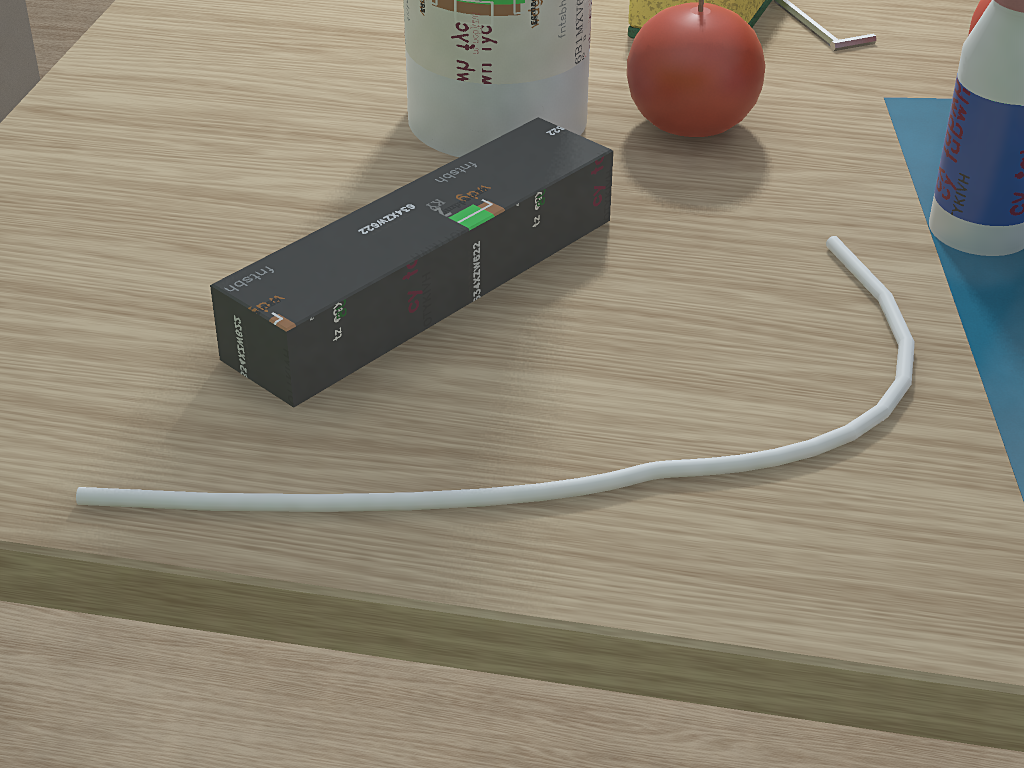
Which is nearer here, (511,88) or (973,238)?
(973,238)

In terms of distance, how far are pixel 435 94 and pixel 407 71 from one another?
27mm

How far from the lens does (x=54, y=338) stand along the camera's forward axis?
635 mm

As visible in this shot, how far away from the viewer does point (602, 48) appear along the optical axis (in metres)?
0.847

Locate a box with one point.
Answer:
(409, 259)

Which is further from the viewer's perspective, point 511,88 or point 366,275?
point 511,88

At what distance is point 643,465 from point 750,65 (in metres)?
0.253

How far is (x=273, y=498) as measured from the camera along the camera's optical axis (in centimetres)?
55.0

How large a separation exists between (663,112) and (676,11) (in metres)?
0.047

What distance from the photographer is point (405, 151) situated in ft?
2.483

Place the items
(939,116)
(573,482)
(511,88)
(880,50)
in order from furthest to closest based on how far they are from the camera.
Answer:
(880,50)
(939,116)
(511,88)
(573,482)

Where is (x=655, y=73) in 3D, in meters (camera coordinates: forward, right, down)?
(0.736, 0.066, -0.143)

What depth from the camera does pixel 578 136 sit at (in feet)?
2.276

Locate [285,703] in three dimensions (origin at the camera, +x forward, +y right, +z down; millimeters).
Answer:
(1628, -231, 326)

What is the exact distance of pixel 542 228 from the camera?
0.671 meters

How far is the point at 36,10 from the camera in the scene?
295.3 cm

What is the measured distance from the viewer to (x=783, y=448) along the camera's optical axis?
57.3cm

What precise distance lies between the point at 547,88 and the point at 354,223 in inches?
5.71
